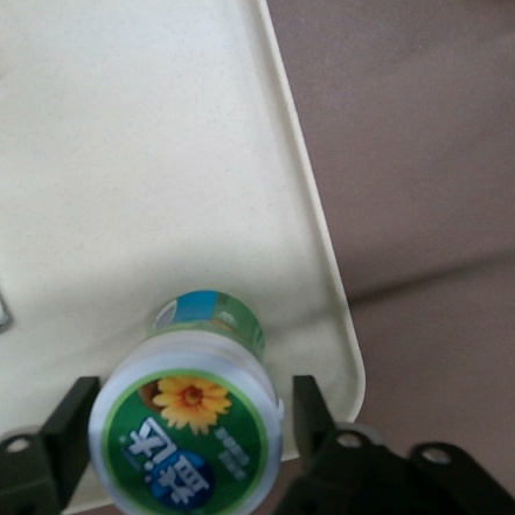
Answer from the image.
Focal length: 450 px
Work out how the tool tip must move in its own frame to touch the cream-beige tray @ column 141, row 129. Answer in inches.
1.1 inches to the left, 3.7 inches up and 2.1 inches forward, gripper frame.
Let me know the depth of the green gum @ column 186, row 426. Answer in inches.
It's roughly 4.7 inches from the lens.
